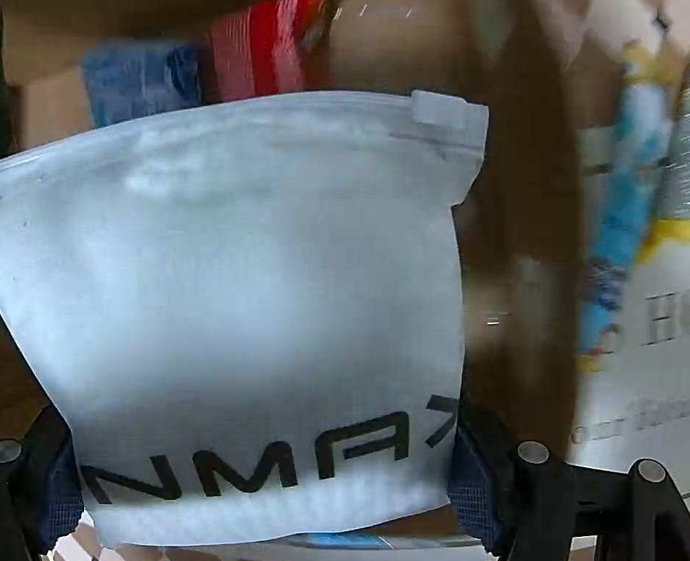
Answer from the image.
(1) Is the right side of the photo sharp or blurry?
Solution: Somewhat blurry
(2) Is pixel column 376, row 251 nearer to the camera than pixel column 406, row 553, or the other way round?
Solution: pixel column 376, row 251
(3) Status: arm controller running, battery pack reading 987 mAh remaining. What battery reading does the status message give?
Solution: 987 mAh
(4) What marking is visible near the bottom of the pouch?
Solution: Large, dark, blocky capital letters are printed there, partly cut off at the edges.
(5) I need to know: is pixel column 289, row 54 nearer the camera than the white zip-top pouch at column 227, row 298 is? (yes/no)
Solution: No
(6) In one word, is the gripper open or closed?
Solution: Open
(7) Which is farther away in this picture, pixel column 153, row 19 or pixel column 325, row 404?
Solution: pixel column 153, row 19
